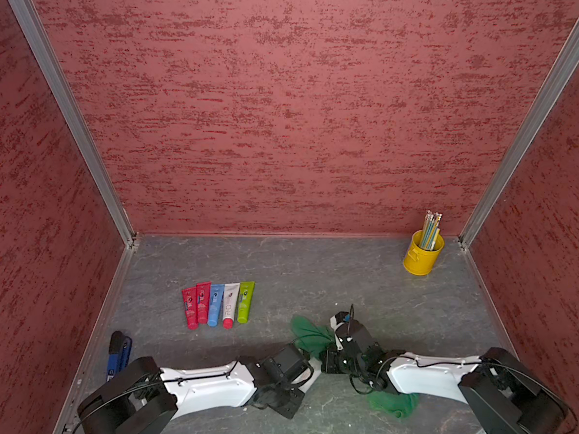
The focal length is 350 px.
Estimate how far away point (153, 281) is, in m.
1.110
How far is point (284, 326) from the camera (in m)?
1.013
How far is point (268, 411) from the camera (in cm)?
85.9
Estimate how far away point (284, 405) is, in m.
0.768
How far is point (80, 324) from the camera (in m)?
0.983
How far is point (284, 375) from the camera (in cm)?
67.9
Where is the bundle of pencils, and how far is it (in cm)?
(428, 239), 108.1 cm
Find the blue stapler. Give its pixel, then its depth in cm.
(120, 347), 93.3 cm
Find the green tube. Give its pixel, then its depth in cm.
(246, 288), 107.8 cm
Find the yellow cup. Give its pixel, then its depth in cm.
(419, 261), 107.1 cm
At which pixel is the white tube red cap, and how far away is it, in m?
(231, 290), 1.075 m
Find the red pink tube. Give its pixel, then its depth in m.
(202, 289), 1.075 m
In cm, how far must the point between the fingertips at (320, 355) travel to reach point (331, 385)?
8.0
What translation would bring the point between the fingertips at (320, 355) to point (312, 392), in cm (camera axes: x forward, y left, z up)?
-4.5, 2.4, -8.4
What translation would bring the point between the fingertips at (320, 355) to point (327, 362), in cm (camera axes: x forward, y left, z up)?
-10.9, -0.3, 1.0
